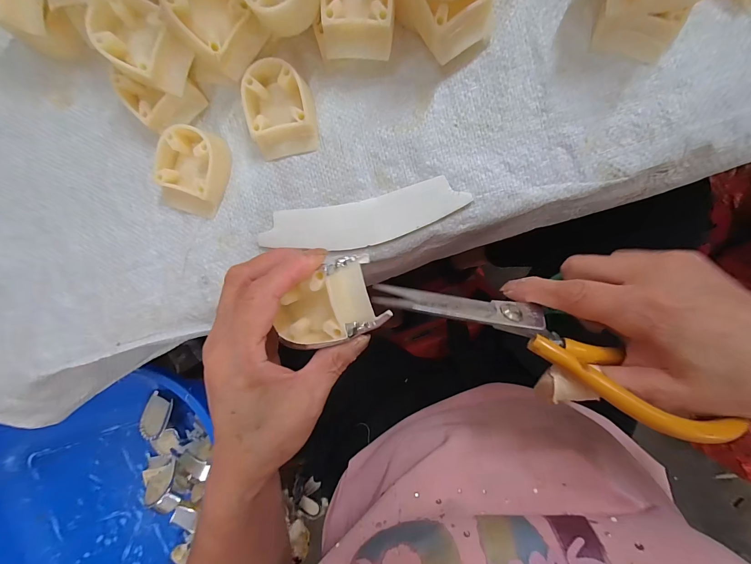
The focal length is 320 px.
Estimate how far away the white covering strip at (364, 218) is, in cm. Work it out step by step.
Edge pixels: (258, 243), (472, 197)
Physical size ≈ 16.3 cm
Apparent size = √((472 − 258)² + (243 − 197)²) = 219 px
Distance from the camera = focal length × physical size ÷ apparent size = 320 × 16.3 ÷ 219 = 23.8 cm
